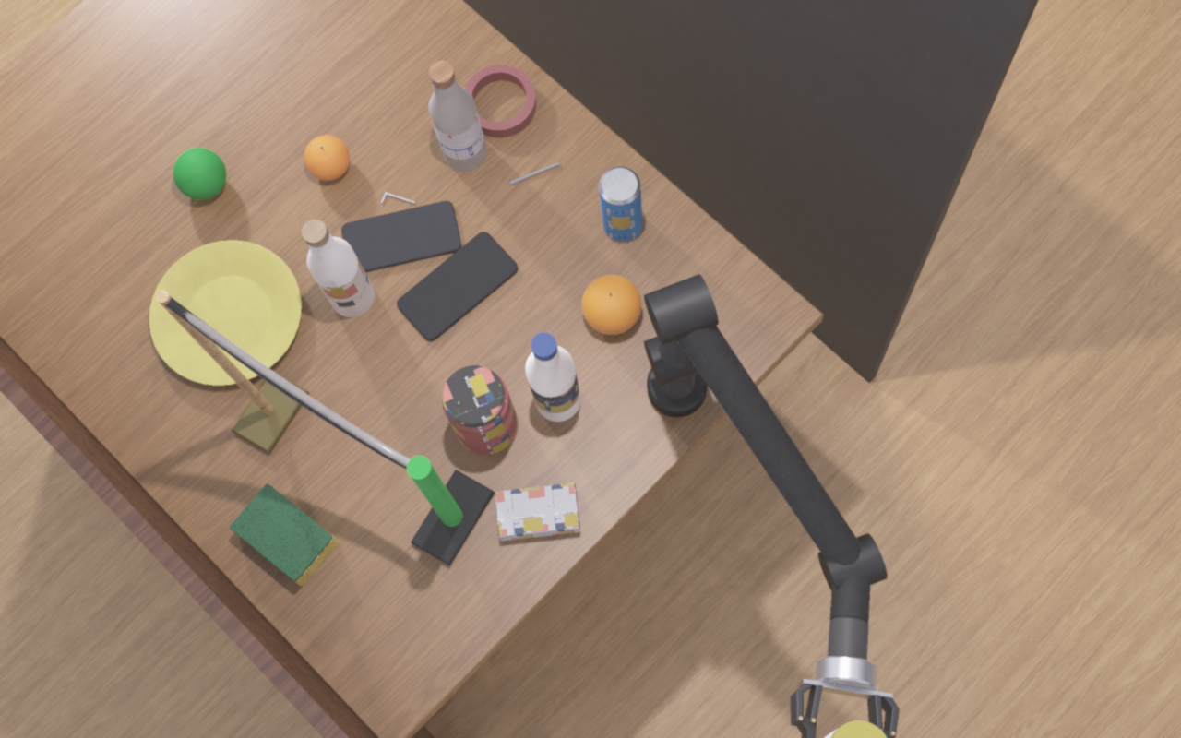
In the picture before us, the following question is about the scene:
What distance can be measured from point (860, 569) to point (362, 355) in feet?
2.32

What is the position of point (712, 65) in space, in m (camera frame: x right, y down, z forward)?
(0.185, -0.458, 2.320)

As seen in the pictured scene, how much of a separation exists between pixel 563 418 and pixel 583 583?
2.872 ft

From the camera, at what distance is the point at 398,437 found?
200.1 cm

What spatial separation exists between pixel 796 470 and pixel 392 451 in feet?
1.51

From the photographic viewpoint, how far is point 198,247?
81.51 inches

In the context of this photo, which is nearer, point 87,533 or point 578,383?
point 578,383

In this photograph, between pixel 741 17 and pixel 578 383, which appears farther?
pixel 741 17

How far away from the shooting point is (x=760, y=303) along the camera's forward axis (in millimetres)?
2029

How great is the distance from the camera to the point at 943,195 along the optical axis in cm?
205.5

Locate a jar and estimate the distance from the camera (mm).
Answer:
(480,410), 1857 mm

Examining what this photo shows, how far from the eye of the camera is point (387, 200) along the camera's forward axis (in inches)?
82.70

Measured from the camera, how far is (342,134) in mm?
2134

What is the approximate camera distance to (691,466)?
2851 mm

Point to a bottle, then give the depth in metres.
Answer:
(456, 120), 1.967 metres

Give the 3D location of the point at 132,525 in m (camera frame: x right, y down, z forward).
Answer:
(-0.521, 0.178, 1.749)

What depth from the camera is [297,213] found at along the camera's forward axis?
2.10m

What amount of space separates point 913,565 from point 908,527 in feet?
0.23

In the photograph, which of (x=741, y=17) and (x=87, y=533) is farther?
(x=87, y=533)
